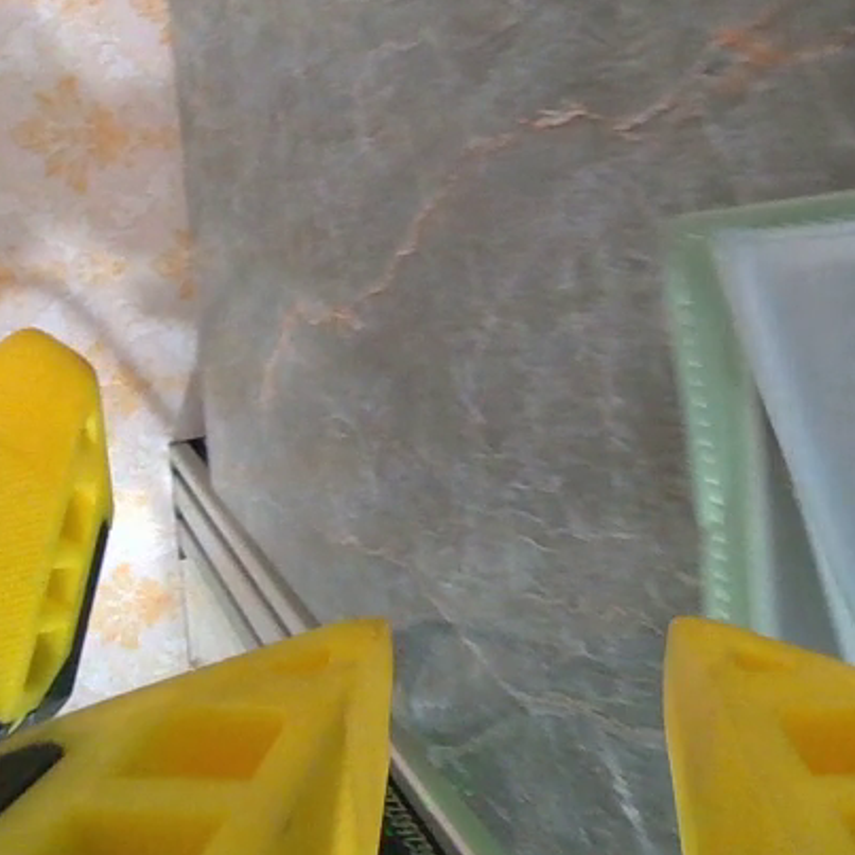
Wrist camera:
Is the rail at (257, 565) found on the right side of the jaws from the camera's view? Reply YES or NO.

NO

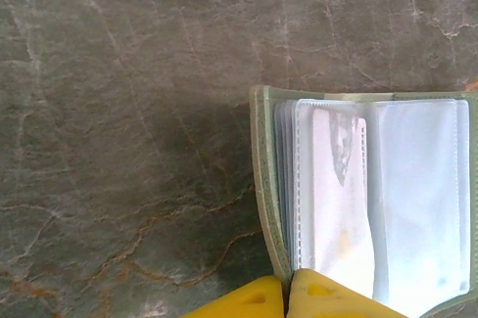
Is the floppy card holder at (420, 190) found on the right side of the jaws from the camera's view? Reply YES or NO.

YES

